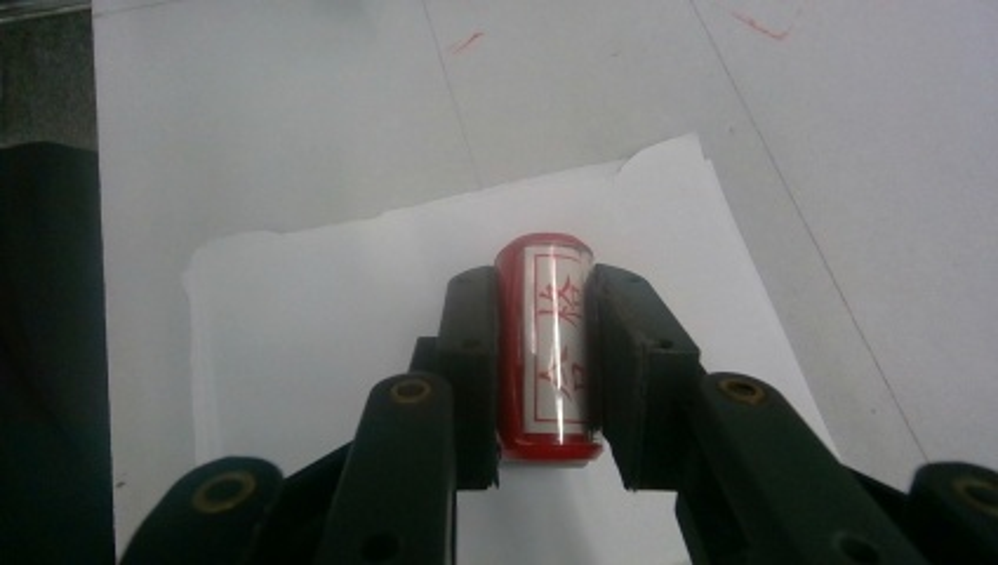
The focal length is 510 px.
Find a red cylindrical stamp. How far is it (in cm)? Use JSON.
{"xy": [544, 262], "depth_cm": 9.6}
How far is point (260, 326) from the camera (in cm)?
13.5
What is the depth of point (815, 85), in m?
0.17
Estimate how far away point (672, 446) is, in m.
0.07
